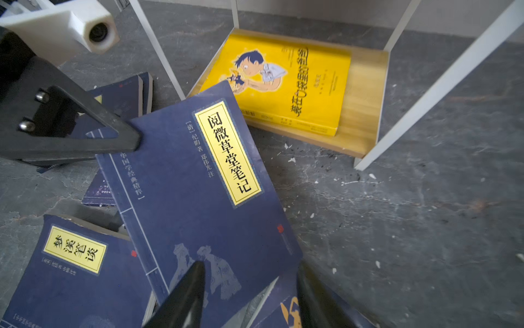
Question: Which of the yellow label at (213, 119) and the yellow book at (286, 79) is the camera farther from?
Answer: the yellow book

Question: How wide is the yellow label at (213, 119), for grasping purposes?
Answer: approximately 1.2 in

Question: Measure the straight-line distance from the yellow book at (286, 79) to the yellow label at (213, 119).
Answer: approximately 6.1 in

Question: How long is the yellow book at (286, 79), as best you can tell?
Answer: approximately 8.2 in

